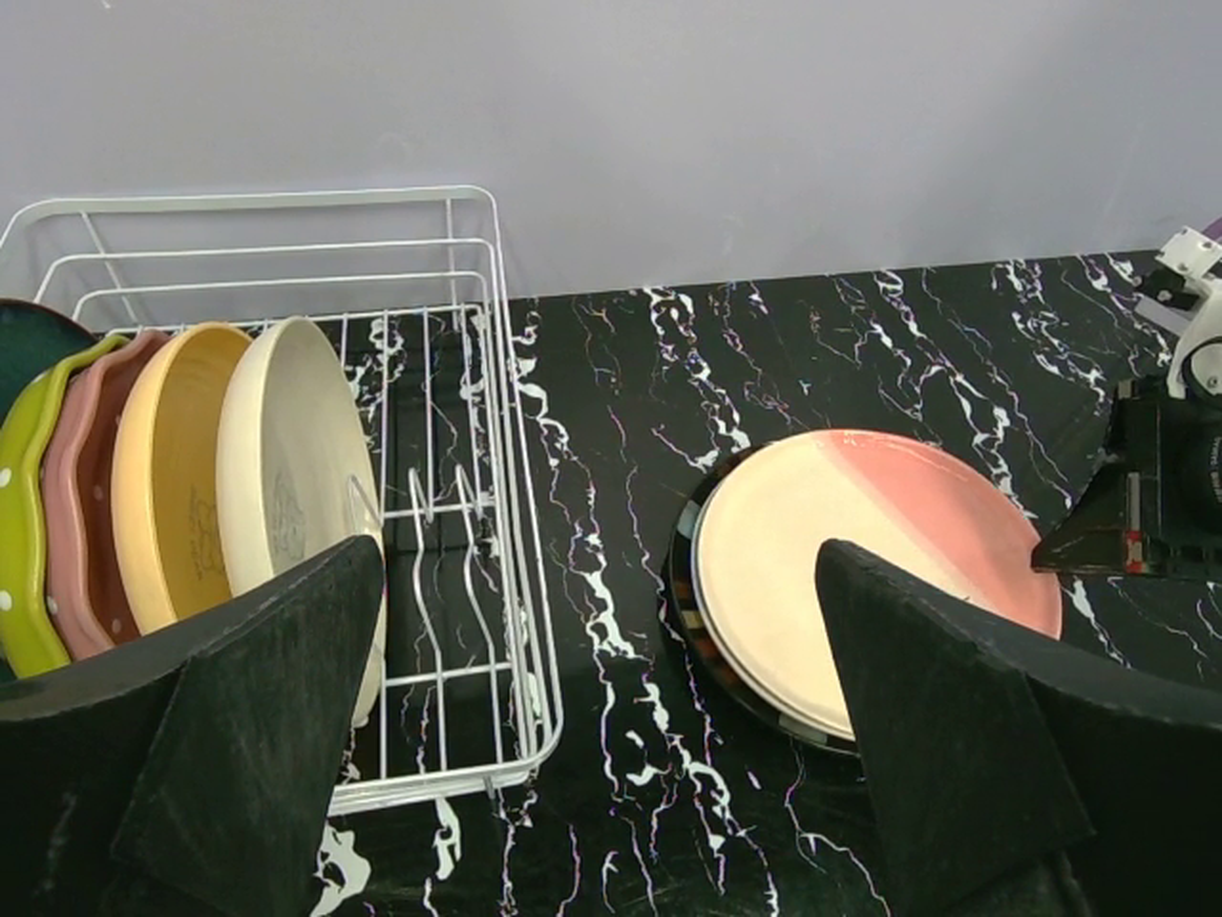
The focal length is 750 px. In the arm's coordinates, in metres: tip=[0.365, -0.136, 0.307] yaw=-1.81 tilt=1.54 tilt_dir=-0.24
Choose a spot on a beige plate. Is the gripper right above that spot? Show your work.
Beige plate: pixel (294, 472)
Going straight down, the gripper lands at: (561, 862)
Gap right in the picture ~ -0.145 m
Gap up in the picture ~ 0.150 m
Picture right, in the arm's axes = (cos(yaw), sin(yaw)) = (cos(-1.81), sin(-1.81)) = (-0.237, -0.972)
Picture up, in the arm's axes = (-sin(yaw), cos(yaw)) = (0.972, -0.237)
Move = gap right * picture right + gap up * picture up = -0.145 * (-0.237, -0.972) + 0.150 * (0.972, -0.237) = (0.180, 0.105) m
Goal = tip + move = (0.365, -0.136) + (0.180, 0.105) = (0.545, -0.031) m
Length of the move = sqrt(0.180**2 + 0.105**2) = 0.208 m
Lined up (within 0.02 m)? 0.208 >= 0.02, so no
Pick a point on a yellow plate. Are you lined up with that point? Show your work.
Yellow plate: pixel (35, 650)
Going straight down, the gripper lands at: (561, 862)
Gap right in the picture ~ -0.197 m
Gap up in the picture ~ 0.035 m
Picture right, in the arm's axes = (cos(yaw), sin(yaw)) = (cos(-1.81), sin(-1.81)) = (-0.237, -0.972)
Picture up, in the arm's axes = (-sin(yaw), cos(yaw)) = (0.972, -0.237)
Move = gap right * picture right + gap up * picture up = -0.197 * (-0.237, -0.972) + 0.035 * (0.972, -0.237) = (0.081, 0.183) m
Goal = tip + move = (0.365, -0.136) + (0.081, 0.183) = (0.446, 0.047) m
Length of the move = sqrt(0.081**2 + 0.183**2) = 0.200 m
Lined up (within 0.02 m)? 0.200 >= 0.02, so no
